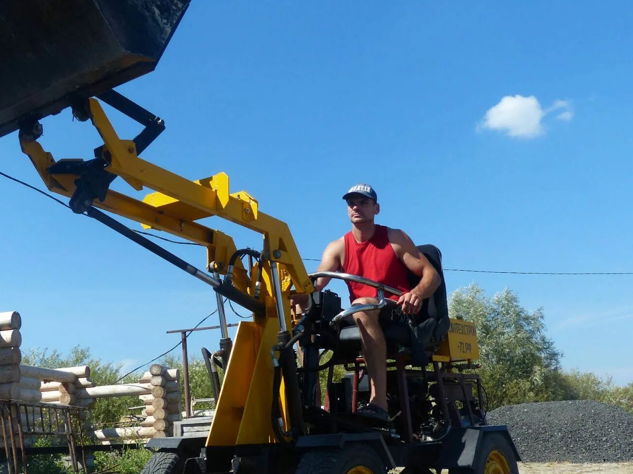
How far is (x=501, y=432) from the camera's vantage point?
6967 millimetres

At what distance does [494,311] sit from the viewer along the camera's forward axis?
36984 mm

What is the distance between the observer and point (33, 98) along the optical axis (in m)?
4.15

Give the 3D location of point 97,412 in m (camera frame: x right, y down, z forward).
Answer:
(-6.86, 5.52, 22.55)

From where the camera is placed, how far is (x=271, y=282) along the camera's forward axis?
564 centimetres

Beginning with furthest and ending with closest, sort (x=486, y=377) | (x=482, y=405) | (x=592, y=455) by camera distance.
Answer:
(x=486, y=377)
(x=592, y=455)
(x=482, y=405)

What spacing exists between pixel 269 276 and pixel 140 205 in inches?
45.4

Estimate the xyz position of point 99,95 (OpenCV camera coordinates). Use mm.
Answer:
(-1275, -832, 4302)

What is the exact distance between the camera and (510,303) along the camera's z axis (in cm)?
3713

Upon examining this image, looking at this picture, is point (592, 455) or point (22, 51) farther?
point (592, 455)

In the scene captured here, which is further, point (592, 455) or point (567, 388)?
point (567, 388)

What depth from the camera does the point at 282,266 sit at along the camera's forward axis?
596 cm

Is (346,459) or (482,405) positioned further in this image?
(482,405)

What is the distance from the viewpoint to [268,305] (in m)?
5.60

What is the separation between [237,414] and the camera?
17.2ft

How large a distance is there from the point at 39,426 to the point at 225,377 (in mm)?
12224

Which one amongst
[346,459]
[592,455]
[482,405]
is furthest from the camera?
[592,455]

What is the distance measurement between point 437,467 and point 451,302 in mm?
34436

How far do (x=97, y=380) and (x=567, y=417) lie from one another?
17.3m

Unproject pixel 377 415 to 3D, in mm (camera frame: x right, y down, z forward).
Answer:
(443, 1311, 5432)

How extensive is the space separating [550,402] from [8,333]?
1289 cm

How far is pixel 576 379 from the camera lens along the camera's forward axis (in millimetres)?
38175

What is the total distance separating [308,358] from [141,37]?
8.93 feet
